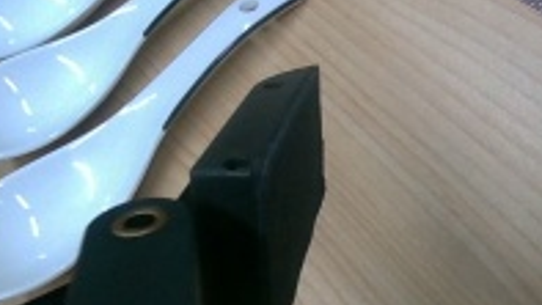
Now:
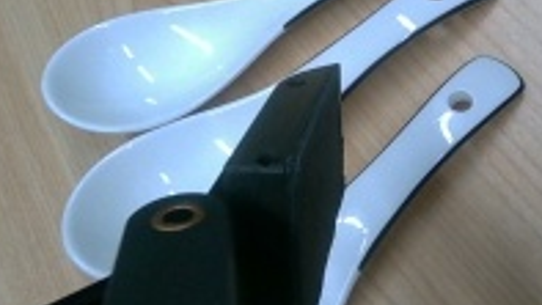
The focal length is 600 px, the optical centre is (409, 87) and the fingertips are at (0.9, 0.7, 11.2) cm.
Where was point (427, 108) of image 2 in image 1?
[224, 13]
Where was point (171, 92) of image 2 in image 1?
[29, 34]
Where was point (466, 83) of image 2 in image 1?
out of view
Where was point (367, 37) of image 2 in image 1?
out of view
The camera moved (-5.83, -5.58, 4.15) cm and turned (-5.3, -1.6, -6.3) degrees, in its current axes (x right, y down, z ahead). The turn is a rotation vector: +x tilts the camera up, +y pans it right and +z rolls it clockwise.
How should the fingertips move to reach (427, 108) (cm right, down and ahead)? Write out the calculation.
Match in image 1: (224, 13)
Lens distortion: small
With the camera's turn undone = (224, 13) rotated by (5.3, 1.6, 6.3) degrees = (251, -63)
Shift in x = 251 − 427 = -176 px
Pixels from centre = 251 − 409 = -158 px
Depth = (focal length × move right − pixels from centre × move ahead) / shift = (600 × (-5.83) − (-158) × 4.15) / (-176) = (-3498 − (-655.7)) / (-176) = -2842.3 / (-176) = 16.1 cm
Right of the camera = (x − centre x) × depth / focal length = (427 − 409) × 16.1 / 600 = 0.5 cm
Down from the camera = (y − centre y) × depth / focal length = (108 − 87) × 16.1 / 600 = 0.6 cm
Offset = (right, down, depth) − fingertips = (0.5, 0.6, 16.1) − (0.9, 0.7, 11.2) = (-0.4, -0.1, 4.9) cm
If I closed now, would that point be between the fingertips? no
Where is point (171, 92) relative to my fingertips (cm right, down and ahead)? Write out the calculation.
Match in image 1: (29, 34)
Lens distortion: small
With the camera's turn undone = (29, 34) rotated by (5.3, 1.6, 6.3) degrees = (57, -62)
Shift in y = -62 − 92 = -154 px
Pixels from centre = -62 − 87 = -149 px
Depth = (focal length × move down − pixels from centre × move ahead) / shift = (600 × (-5.58) − (-149) × 4.15) / (-154) = (-3348 − (-618.35)) / (-154) = -2729.65 / (-154) = 17.7 cm
Right of the camera = (x − centre x) × depth / focal length = (171 − 409) × 17.7 / 600 = -7.0 cm
Down from the camera = (y − centre y) × depth / focal length = (92 − 87) × 17.7 / 600 = 0.1 cm
Offset = (right, down, depth) − fingertips = (-7.0, 0.1, 17.7) − (0.9, 0.7, 11.2) = (-7.9, -0.6, 6.5) cm
If I closed now, would that point be between the fingertips? no
